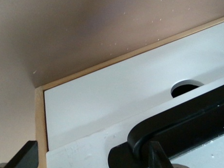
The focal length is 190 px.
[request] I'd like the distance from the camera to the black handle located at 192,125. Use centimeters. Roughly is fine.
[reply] Somewhere near 17 cm.
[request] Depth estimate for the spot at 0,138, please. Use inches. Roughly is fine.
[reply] 12 in or so.
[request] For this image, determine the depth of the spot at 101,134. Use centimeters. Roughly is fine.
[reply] Depth: 20 cm.
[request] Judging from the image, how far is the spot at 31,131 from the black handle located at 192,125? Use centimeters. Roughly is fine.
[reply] Close to 25 cm.
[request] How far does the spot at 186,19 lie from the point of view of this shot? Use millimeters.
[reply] 291 mm.
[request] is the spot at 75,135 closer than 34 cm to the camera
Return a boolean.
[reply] true
